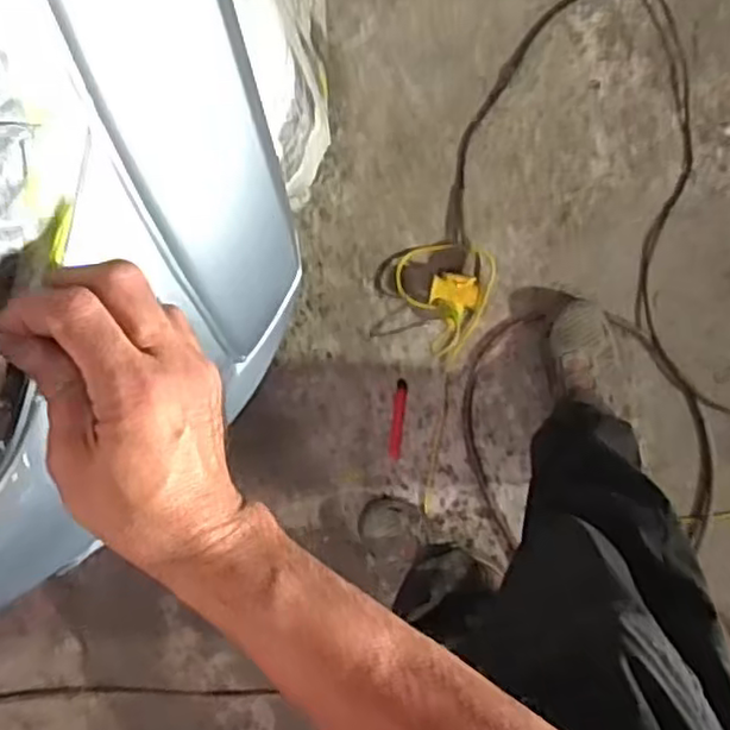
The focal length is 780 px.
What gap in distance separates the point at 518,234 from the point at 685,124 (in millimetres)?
306

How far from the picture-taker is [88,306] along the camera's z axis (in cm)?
33.6

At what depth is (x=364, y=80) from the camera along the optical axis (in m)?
1.255

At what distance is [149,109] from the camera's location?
1.469ft

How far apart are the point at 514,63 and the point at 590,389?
0.530m

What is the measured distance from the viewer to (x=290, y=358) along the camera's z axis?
132.3 cm

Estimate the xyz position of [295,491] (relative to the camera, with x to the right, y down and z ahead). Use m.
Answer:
(-0.119, 0.217, 1.338)

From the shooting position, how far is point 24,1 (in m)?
0.371

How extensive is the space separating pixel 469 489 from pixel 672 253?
1.657 feet

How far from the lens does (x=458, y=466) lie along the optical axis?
1.319m

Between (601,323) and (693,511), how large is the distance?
0.344 meters

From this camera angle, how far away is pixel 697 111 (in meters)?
1.224

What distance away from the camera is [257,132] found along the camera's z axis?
531mm

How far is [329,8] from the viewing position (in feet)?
4.052

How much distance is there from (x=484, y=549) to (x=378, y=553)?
18.3cm

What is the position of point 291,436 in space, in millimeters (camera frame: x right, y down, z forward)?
(-125, 123, 1337)

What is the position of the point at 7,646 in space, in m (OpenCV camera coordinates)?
(-0.658, 0.518, 1.435)

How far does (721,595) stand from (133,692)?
1065 millimetres
